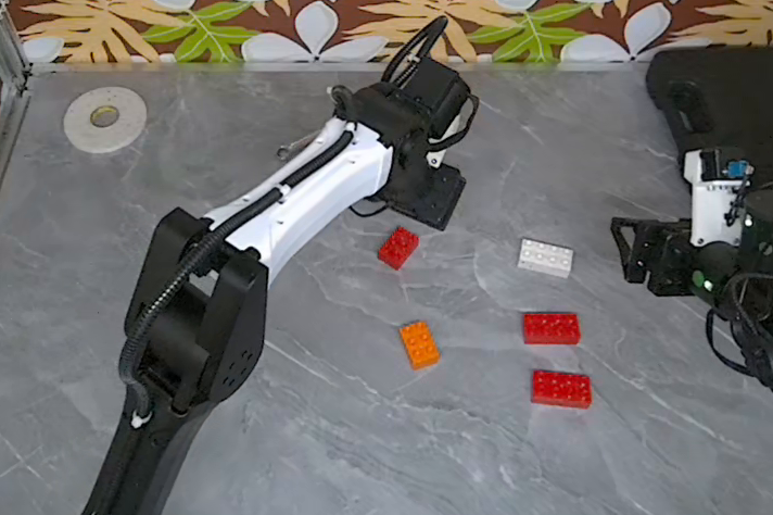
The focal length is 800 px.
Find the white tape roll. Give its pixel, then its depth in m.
(101, 118), 1.157 m
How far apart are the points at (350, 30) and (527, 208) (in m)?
0.386
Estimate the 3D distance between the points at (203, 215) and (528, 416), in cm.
48.3
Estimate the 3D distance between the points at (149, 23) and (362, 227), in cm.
46.2
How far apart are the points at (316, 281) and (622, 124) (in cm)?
51.6
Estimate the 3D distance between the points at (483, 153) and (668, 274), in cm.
41.3
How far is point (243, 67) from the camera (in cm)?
126.5
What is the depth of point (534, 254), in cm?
100.1
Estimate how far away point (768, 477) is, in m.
0.850
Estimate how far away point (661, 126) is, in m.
1.151
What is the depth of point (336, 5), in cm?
117.9
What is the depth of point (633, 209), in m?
1.070
